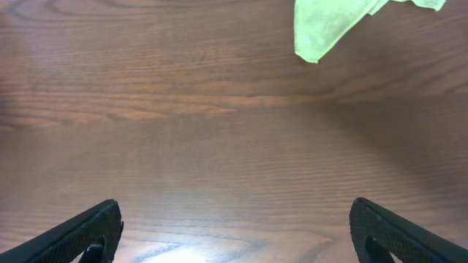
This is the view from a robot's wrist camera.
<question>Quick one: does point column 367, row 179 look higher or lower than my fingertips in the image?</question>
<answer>Point column 367, row 179 is higher in the image.</answer>
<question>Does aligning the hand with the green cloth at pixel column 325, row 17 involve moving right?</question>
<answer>yep</answer>
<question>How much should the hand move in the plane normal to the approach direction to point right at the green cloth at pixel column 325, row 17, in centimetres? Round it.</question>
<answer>Move 14 centimetres right and 8 centimetres up.</answer>
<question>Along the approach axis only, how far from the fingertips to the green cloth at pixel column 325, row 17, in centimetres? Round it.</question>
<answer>Around 32 centimetres forward.</answer>
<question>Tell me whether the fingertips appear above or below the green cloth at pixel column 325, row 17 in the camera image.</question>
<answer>The fingertips appear below the green cloth at pixel column 325, row 17 in the camera image.</answer>
